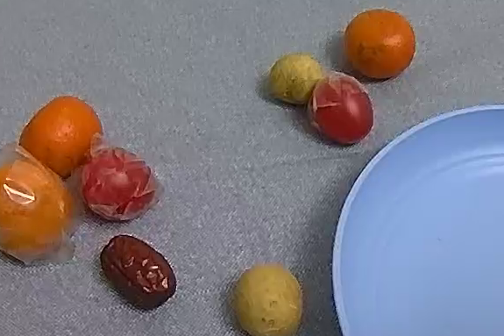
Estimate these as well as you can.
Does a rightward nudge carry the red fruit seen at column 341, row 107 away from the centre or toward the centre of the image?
away from the centre
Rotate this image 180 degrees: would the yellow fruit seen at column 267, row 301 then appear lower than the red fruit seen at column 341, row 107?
no
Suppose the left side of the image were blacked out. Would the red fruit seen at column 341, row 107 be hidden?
no
